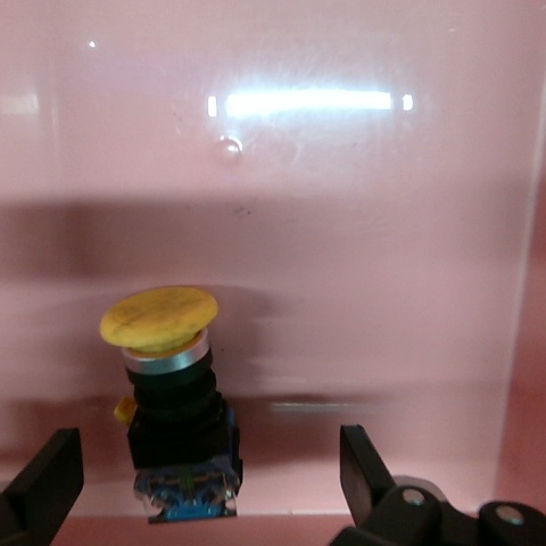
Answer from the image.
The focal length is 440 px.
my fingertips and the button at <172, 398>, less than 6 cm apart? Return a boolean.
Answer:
True
